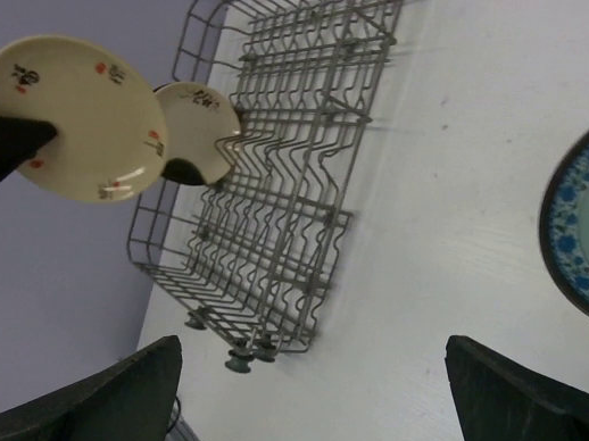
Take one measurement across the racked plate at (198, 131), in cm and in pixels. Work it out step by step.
Real span ≈ 14.7 cm
Opposite edges: (192, 83), (212, 183)
Span in the image = sqrt((212 - 192)^2 + (183 - 83)^2) = 102 px
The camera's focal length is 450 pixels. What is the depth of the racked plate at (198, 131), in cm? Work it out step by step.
Depth = focal length * real span / span in the image = 450 * 14.7 / 102 = 64.9 cm
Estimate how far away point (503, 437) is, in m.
0.10
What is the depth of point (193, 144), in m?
0.67
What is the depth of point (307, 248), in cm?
54.6
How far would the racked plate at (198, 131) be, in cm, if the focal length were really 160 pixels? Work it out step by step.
Depth = focal length * real span / span in the image = 160 * 14.7 / 102 = 23.1 cm
